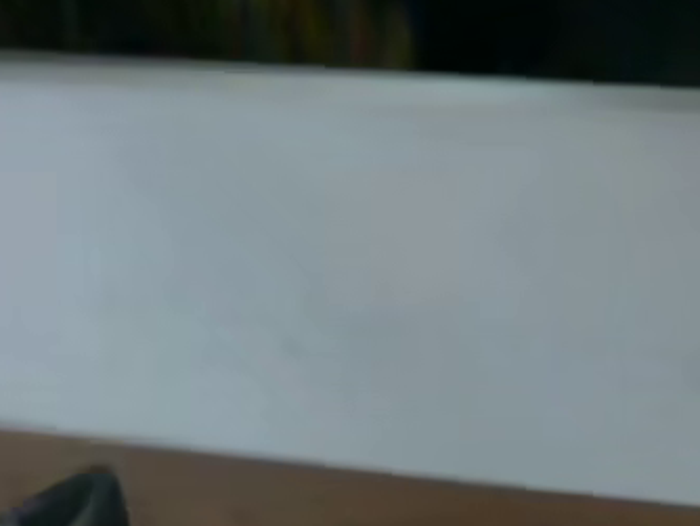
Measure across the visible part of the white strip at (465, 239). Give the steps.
Real span ~ 36.8 cm
Edge pixels: (441, 474), (482, 83)
Apparent span = sqrt((482 - 441)**2 + (474 - 83)**2) = 393 px
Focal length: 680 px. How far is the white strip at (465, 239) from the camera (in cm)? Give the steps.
Distance = focal length * real span / apparent span = 680 * 36.8 / 393 = 63.7 cm
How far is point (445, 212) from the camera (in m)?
0.618
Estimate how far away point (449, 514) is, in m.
0.584
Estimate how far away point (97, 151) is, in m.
0.644
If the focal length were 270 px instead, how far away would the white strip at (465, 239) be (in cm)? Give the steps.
Distance = focal length * real span / apparent span = 270 * 36.8 / 393 = 25.3 cm
